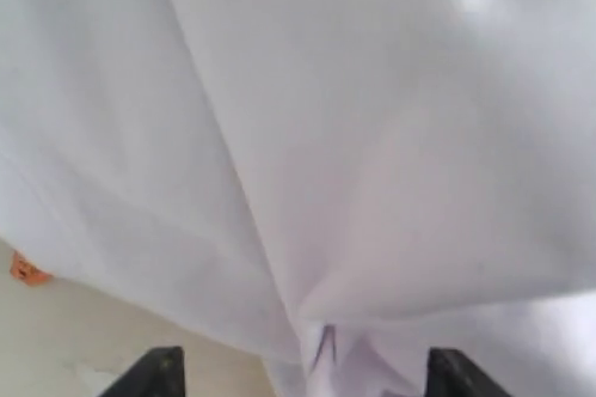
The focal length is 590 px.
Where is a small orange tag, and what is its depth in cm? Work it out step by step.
Location: (29, 270)
Opposite edges: (12, 262), (44, 284)
Size in pixels = √((44 − 12)² + (284 − 262)²) = 39 px
Physical size ≈ 1.6 cm
Depth = focal length × physical size ÷ size in pixels = 590 × 1.6 ÷ 39 = 24.2 cm
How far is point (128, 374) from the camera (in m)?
0.101
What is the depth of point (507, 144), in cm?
19.8
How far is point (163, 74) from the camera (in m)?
0.204
